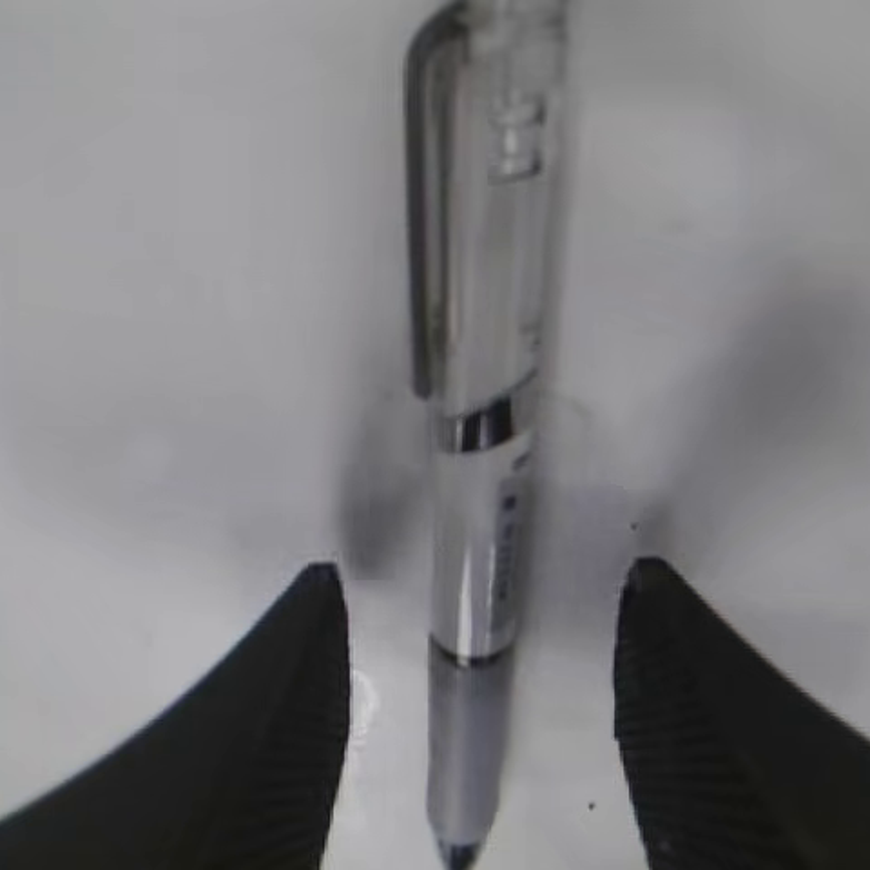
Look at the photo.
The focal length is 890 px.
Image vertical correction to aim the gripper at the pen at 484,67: up
